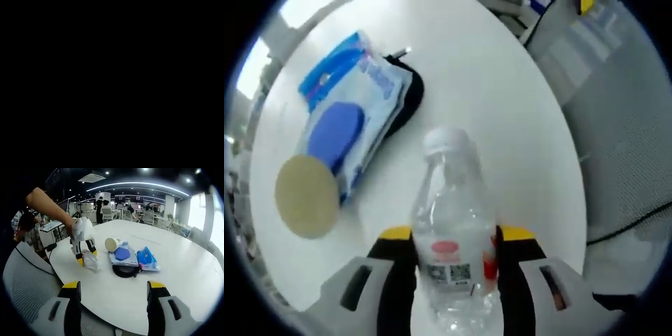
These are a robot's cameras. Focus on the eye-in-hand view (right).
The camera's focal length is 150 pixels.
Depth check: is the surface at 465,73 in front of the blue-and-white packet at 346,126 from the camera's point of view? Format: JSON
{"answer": false}
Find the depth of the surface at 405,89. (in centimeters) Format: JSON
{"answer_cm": 10.3}
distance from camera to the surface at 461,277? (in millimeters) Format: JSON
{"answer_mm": 70}
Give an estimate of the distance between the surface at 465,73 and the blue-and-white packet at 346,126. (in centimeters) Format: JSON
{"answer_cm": 14.4}
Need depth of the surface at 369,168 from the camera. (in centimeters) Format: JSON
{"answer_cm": 13.4}
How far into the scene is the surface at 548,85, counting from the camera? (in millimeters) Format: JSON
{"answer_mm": 153}
